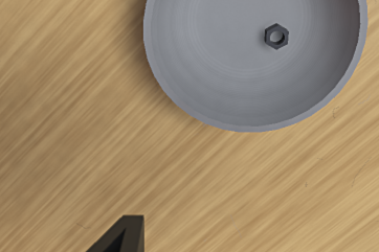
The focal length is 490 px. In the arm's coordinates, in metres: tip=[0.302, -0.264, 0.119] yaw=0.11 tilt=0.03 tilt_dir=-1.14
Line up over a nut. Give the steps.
Nut: at (281, 41)
Going straight down, the gripper lands at: (254, 59)
Error right in the picture ≈ 0.011 m
Error up in the picture ≈ 0.009 m
Picture right, in the arm's axes = (cos(yaw), sin(yaw)) = (cos(0.11), sin(0.11)) = (0.994, 0.110)
Picture up, in the arm's axes = (-sin(yaw), cos(yaw)) = (-0.110, 0.994)
Move = error right * picture right + error up * picture up = 0.011 * (0.994, 0.110) + 0.009 * (-0.110, 0.994) = (0.010, 0.010) m
Goal = tip + move = (0.302, -0.264) + (0.010, 0.010) = (0.312, -0.254) m
Distance to move = sqrt(0.010^2 + 0.010^2) = 0.014 m
Lined up already (within 0.02 m)? 0.014 < 0.02, so yes
